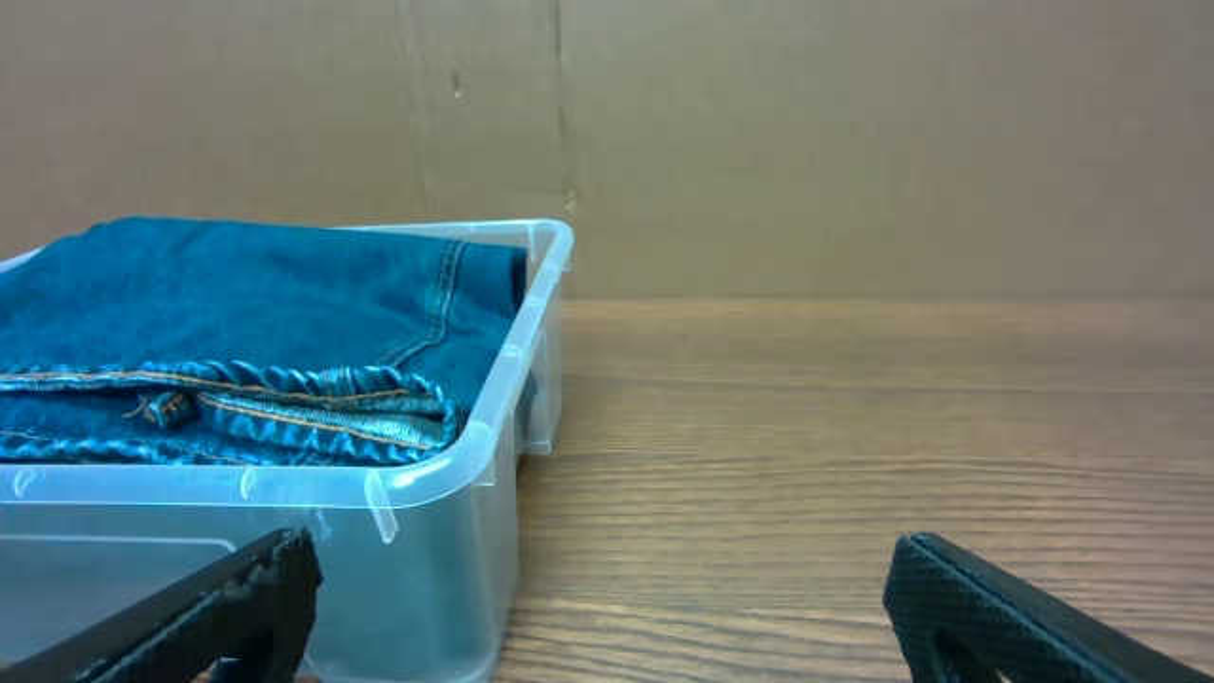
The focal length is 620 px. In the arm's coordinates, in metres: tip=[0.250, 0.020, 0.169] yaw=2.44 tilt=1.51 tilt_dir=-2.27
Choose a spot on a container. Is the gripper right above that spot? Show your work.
Container: at (110, 528)
Going straight down, the gripper lands: below the image
Offset right in the image ~ -0.174 m
Offset up in the image ~ 0.087 m
Image right, in the arm's axes = (cos(yaw), sin(yaw)) = (cos(2.44), sin(2.44)) = (-0.764, 0.645)
Image up, in the arm's axes = (-sin(yaw), cos(yaw)) = (-0.645, -0.764)
Move = offset right * image right + offset up * image up = -0.174 * (-0.764, 0.645) + 0.087 * (-0.645, -0.764) = (0.077, -0.179) m
Goal = tip + move = (0.250, 0.020) + (0.077, -0.179) = (0.327, -0.159) m
Length of the move = sqrt(0.077**2 + (-0.179)**2) = 0.195 m
Lined up (within 0.02 m)? 0.195 >= 0.02, so no
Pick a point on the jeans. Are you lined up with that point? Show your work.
Jeans: at (217, 342)
Going straight down, the gripper lands: below the image
Offset right in the image ~ -0.188 m
Offset up in the image ~ 0.190 m
Image right, in the arm's axes = (cos(yaw), sin(yaw)) = (cos(2.44), sin(2.44)) = (-0.764, 0.645)
Image up, in the arm's axes = (-sin(yaw), cos(yaw)) = (-0.645, -0.764)
Move = offset right * image right + offset up * image up = -0.188 * (-0.764, 0.645) + 0.190 * (-0.645, -0.764) = (0.021, -0.266) m
Goal = tip + move = (0.250, 0.020) + (0.021, -0.266) = (0.271, -0.246) m
Length of the move = sqrt(0.021**2 + (-0.266)**2) = 0.267 m
Lined up (within 0.02 m)? 0.267 >= 0.02, so no
